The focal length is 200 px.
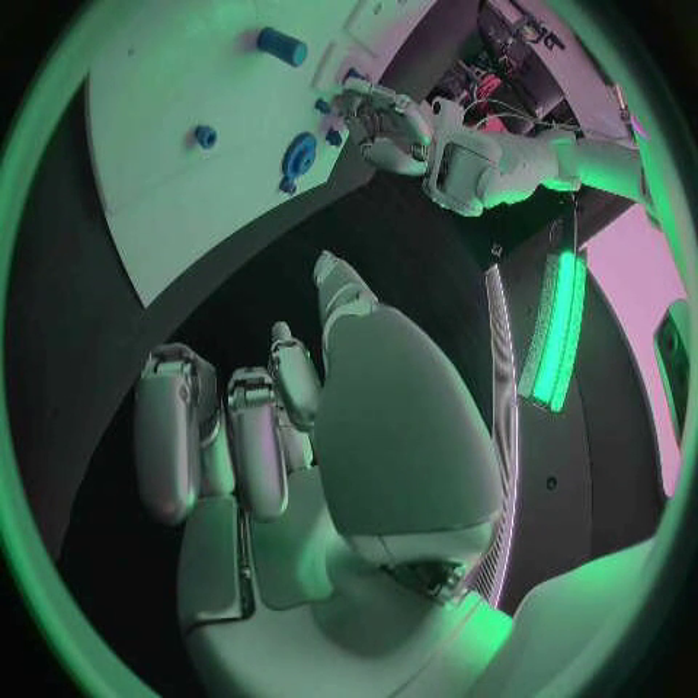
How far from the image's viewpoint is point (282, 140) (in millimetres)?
179

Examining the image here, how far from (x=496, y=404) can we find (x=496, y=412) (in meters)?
0.06

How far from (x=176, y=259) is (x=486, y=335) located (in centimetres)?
218.9

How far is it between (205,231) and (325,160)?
0.24 meters

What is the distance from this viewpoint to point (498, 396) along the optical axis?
1326 mm

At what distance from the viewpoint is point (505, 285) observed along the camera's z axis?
1855mm

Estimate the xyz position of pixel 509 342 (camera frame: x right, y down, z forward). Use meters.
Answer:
(1.581, -0.050, 1.475)

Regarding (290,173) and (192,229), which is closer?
(192,229)

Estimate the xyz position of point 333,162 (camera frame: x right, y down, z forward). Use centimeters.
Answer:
(-2.0, -30.2, 32.9)

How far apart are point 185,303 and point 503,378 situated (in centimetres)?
199.0

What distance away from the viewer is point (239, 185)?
0.18 meters

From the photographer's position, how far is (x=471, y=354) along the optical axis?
1379 millimetres

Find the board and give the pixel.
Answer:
(191, 74)

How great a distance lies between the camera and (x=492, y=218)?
195.1cm

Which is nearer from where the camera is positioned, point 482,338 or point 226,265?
point 226,265

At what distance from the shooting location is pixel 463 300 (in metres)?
1.56

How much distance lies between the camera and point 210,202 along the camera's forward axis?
15.6 cm
